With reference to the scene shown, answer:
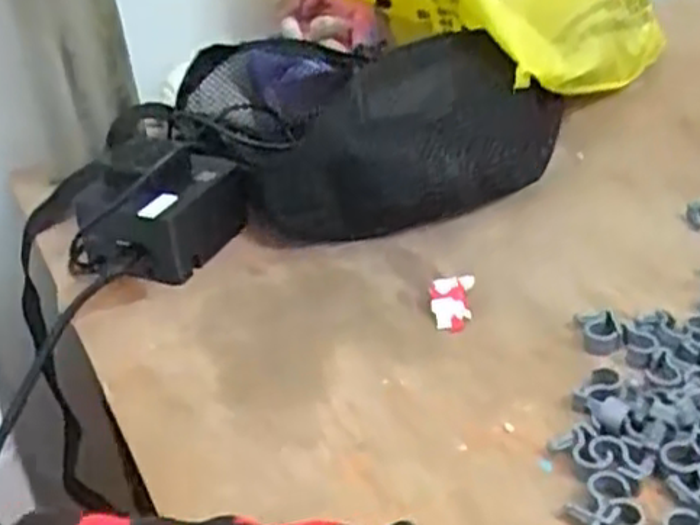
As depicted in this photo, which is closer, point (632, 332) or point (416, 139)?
point (632, 332)

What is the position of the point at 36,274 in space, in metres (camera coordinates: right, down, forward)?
(-0.205, 0.008, 0.571)

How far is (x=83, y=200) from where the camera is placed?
526 millimetres

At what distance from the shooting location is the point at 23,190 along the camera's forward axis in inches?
24.23

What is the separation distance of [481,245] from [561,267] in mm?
49

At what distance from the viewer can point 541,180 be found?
569 millimetres

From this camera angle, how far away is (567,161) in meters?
0.591

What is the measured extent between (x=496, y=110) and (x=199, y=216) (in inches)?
8.27

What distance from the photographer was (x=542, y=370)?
41.9cm

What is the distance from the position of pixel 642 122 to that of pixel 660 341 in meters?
0.319

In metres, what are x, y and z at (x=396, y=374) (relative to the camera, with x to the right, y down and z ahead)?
(0.022, 0.054, 0.420)

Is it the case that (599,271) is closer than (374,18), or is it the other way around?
(599,271)

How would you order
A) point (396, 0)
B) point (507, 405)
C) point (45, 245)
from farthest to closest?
point (396, 0), point (45, 245), point (507, 405)

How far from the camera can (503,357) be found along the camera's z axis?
43.0 centimetres

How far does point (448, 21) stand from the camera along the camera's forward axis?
0.690 m

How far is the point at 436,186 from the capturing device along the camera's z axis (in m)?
0.566

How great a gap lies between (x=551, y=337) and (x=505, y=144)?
182mm

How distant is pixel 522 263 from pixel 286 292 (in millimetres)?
135

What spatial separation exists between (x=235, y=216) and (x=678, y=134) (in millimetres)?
368

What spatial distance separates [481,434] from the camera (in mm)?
381

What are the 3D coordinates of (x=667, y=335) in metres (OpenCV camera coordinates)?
(0.149, 0.034, 0.411)

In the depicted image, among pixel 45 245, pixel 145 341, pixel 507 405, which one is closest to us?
pixel 507 405
